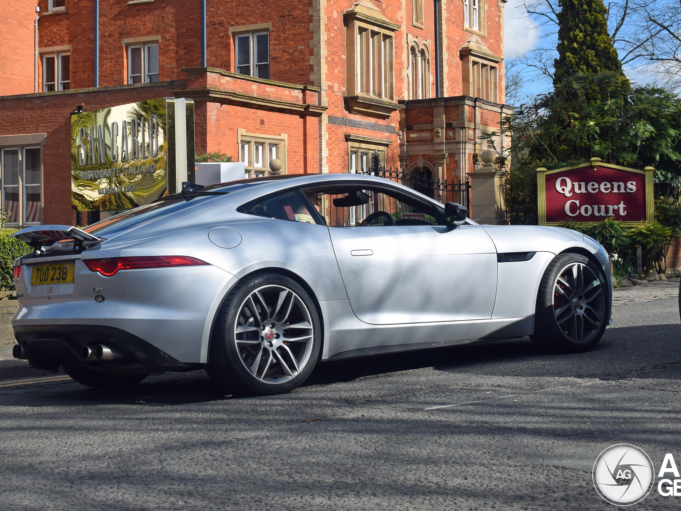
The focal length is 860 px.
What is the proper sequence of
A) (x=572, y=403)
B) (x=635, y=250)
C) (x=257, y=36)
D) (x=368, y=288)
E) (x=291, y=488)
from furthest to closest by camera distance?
1. (x=257, y=36)
2. (x=635, y=250)
3. (x=368, y=288)
4. (x=572, y=403)
5. (x=291, y=488)

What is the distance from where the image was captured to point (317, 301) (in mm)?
5498

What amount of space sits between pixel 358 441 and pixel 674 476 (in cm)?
142

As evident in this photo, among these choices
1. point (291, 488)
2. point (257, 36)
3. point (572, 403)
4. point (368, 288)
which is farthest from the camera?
point (257, 36)

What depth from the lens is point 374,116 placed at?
27.5 metres

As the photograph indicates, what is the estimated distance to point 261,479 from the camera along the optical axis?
139 inches

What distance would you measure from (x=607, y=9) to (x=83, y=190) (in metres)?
22.7

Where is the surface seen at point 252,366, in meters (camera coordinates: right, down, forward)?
(-0.54, 0.67, 5.21)

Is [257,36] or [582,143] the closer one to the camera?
[582,143]

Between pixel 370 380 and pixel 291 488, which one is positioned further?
pixel 370 380

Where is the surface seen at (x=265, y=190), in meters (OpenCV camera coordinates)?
(-0.50, -0.44, 5.74)

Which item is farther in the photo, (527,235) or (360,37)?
(360,37)

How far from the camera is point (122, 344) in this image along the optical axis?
4.96 meters

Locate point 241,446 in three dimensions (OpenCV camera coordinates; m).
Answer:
(-0.47, 0.91, 4.09)

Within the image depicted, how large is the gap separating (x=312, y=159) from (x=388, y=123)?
17.0 ft

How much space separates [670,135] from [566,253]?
36.5 ft

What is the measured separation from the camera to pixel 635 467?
3572 millimetres

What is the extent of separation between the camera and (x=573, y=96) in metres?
18.0

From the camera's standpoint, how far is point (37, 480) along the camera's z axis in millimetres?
3626

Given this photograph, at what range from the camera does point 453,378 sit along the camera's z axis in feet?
19.3

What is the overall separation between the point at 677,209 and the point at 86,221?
13785 millimetres

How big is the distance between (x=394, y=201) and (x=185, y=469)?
124 inches

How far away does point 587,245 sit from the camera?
22.8ft
